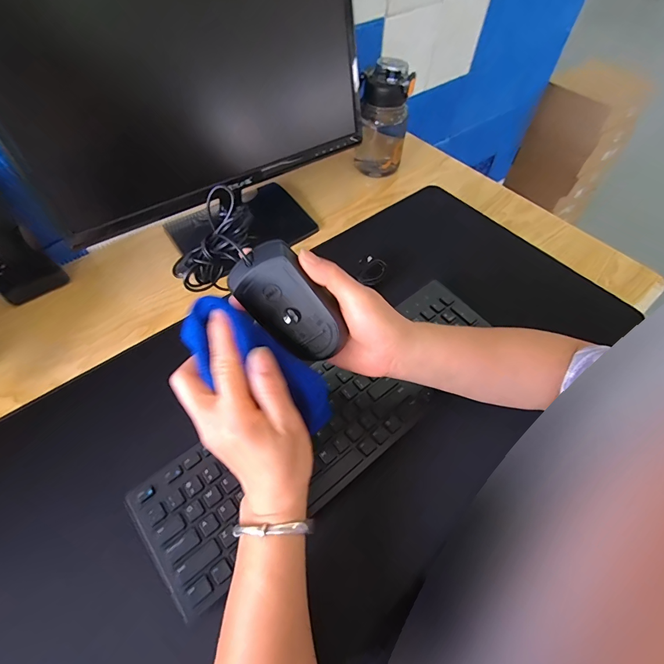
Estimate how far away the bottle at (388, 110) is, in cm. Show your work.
Edge pixels: (391, 58), (371, 177)
Physical span ≈ 21.0 cm
Apparent span = √((391 - 371)² + (177 - 58)²) = 121 px
Focal length ≈ 360 px
Depth = focal length · physical span / apparent span = 360 · 21.0 / 121 = 62.5 cm
